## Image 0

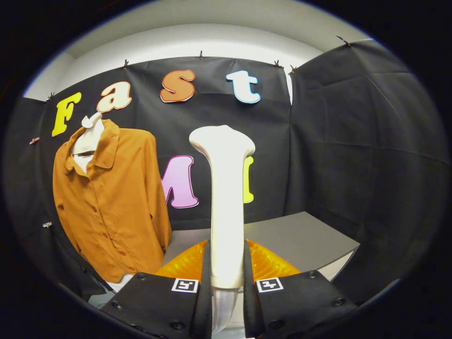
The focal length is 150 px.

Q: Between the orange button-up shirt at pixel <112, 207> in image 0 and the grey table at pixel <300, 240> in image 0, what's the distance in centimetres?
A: around 55.1 cm
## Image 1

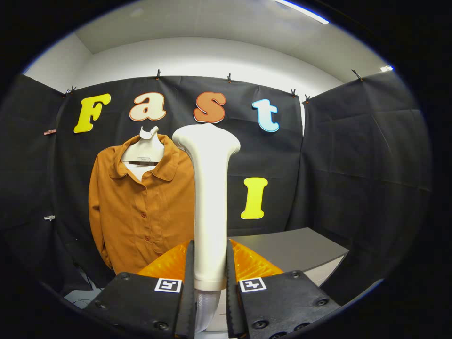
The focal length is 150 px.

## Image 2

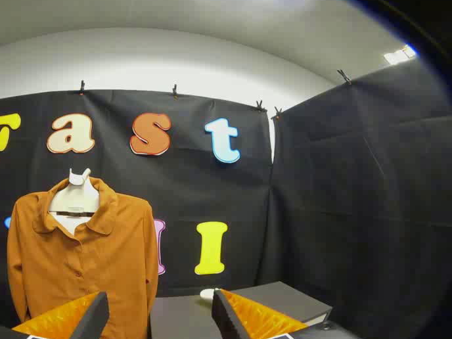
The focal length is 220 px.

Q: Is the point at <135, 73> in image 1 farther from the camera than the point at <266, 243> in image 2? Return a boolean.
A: false
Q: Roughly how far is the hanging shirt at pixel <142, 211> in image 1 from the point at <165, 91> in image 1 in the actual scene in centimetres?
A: around 86.9 cm
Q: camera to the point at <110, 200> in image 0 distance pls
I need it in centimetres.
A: around 32.6 cm
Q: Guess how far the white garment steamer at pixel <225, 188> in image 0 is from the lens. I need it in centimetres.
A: around 13.2 cm
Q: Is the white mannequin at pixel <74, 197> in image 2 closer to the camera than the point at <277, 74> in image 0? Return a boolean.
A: true
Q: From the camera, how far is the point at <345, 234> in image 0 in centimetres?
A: around 52.0 cm
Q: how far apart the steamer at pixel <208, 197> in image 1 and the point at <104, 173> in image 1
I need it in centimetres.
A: around 47.7 cm
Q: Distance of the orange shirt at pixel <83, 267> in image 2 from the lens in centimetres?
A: around 40.0 cm
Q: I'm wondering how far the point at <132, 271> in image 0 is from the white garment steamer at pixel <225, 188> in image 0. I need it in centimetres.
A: around 49.6 cm
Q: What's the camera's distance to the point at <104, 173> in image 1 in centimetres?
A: around 39.9 cm
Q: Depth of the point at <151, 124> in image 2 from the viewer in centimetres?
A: around 102.9 cm
